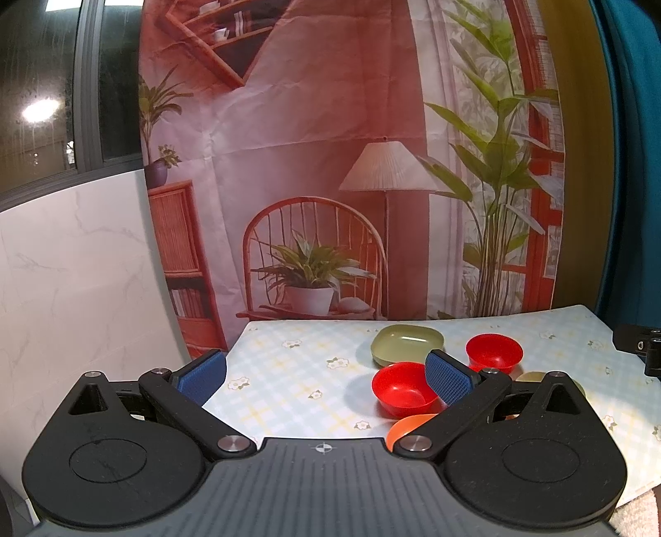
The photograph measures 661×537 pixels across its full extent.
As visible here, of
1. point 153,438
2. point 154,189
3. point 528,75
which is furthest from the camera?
point 154,189

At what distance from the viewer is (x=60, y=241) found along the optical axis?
743 millimetres

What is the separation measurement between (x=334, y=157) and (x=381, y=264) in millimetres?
306

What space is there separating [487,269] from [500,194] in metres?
0.20

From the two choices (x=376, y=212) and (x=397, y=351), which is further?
(x=376, y=212)

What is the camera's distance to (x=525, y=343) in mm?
591

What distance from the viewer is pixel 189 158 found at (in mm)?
811

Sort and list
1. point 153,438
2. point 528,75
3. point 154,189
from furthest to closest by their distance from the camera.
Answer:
point 154,189 > point 528,75 > point 153,438

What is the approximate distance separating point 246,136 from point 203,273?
1.469 feet

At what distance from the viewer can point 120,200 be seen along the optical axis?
91.4 centimetres

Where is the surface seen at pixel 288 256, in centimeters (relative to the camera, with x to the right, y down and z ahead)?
(-10.2, -6.4, 86.3)

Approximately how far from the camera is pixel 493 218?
27.62 inches

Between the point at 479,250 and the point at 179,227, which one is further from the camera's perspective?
the point at 179,227

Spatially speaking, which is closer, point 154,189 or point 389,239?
point 389,239

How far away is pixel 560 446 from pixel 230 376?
2.119ft

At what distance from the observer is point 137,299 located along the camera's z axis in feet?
3.36

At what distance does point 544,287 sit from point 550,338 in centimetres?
20.2

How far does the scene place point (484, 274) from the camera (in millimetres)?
761

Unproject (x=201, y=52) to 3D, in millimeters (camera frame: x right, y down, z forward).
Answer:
(-364, -669, 677)

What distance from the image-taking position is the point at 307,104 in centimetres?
69.6

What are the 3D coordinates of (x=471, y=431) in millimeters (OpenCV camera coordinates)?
(34, 36, 60)

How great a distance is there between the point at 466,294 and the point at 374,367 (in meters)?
0.37

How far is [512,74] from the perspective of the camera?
0.55 meters
